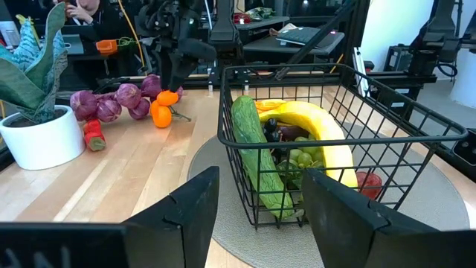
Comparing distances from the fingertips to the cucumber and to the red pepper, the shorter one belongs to the cucumber.
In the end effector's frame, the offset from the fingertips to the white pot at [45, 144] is 31 cm to the left, 8 cm down and 25 cm forward.
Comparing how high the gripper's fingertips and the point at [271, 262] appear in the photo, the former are higher.
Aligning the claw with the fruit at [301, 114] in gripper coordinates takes 8 cm to the right and 3 cm down.
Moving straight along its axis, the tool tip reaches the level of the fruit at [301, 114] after 24 cm.
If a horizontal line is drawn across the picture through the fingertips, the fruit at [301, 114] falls above it.
